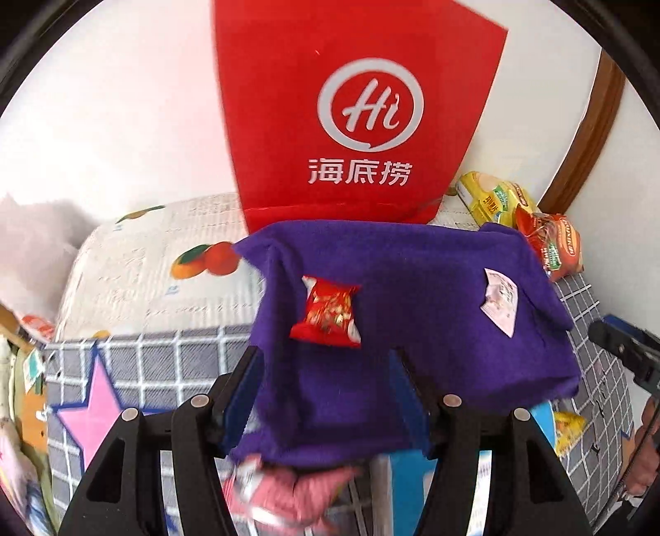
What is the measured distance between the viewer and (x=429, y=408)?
7.0 cm

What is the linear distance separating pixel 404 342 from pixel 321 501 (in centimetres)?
15.2

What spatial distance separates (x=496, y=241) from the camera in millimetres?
269

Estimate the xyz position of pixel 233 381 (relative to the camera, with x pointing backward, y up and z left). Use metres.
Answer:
(-0.085, -0.035, 0.034)

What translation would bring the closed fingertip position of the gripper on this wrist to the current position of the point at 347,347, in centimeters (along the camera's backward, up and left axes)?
(-8.1, -1.7, -1.9)

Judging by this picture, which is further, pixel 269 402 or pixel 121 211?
pixel 121 211

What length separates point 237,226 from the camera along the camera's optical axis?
0.942 ft

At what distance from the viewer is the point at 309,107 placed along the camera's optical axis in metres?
0.151

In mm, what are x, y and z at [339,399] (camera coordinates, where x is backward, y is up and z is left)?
(-187, -90, -11)

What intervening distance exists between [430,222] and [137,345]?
379mm

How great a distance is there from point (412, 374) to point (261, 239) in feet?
0.594

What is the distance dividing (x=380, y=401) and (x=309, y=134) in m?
0.220

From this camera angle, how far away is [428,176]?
0.727 ft

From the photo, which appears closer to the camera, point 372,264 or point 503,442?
point 503,442

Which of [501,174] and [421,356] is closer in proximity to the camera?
[421,356]

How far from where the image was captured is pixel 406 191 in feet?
0.775

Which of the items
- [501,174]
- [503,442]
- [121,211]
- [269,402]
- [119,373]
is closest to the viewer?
[503,442]

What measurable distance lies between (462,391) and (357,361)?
0.344 ft

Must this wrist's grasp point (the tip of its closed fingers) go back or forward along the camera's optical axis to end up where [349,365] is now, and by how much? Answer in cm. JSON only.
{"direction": "forward", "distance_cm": 7.3}

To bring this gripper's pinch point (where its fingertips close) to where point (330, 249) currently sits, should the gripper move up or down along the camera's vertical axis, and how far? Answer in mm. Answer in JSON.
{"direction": "up", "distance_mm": 71}

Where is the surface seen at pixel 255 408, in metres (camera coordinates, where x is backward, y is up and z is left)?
(-0.147, -0.080, 0.046)

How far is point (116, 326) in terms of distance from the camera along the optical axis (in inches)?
7.76

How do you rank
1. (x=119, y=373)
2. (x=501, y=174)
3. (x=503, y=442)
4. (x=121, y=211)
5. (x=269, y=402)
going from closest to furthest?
(x=503, y=442) < (x=269, y=402) < (x=119, y=373) < (x=121, y=211) < (x=501, y=174)

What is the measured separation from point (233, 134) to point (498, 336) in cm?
31.7

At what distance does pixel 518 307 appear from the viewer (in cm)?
24.5

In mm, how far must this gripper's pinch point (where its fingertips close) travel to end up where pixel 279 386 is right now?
58

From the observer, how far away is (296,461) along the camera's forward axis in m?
0.132
